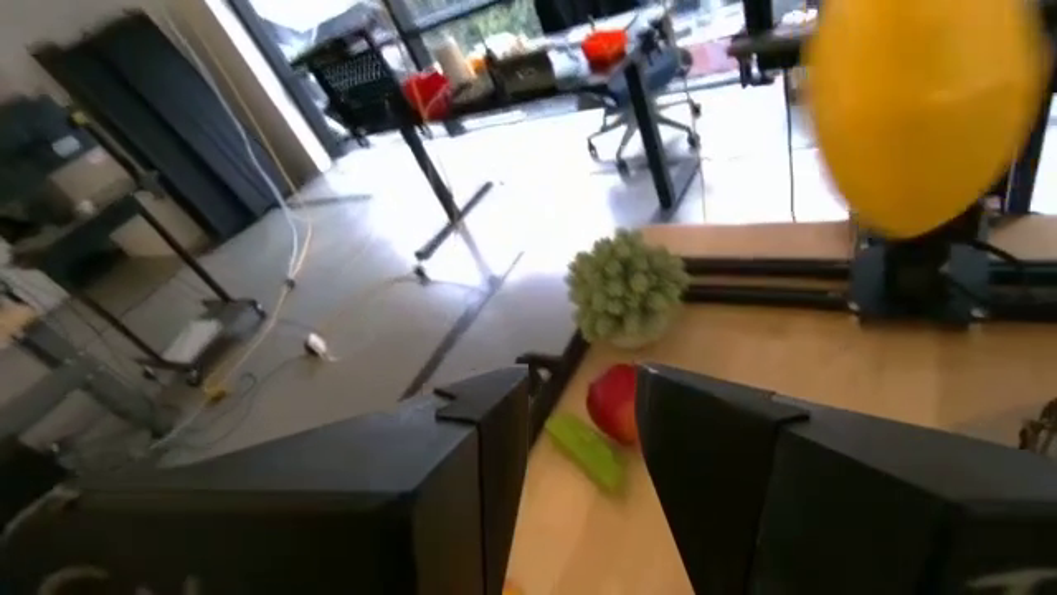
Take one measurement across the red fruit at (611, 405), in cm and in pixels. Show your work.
Real span ≈ 7.6 cm
Edge pixels: (610, 367), (612, 437)
Apparent span = sqrt((612 - 610)^2 + (437 - 367)^2) = 70 px
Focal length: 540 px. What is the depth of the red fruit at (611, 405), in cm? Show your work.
Depth = focal length * real span / apparent span = 540 * 7.6 / 70 = 58.6 cm
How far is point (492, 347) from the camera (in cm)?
218.9
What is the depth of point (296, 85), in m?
4.428
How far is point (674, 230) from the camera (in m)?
0.903
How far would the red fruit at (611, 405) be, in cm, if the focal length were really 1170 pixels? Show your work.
Depth = focal length * real span / apparent span = 1170 * 7.6 / 70 = 127.0 cm
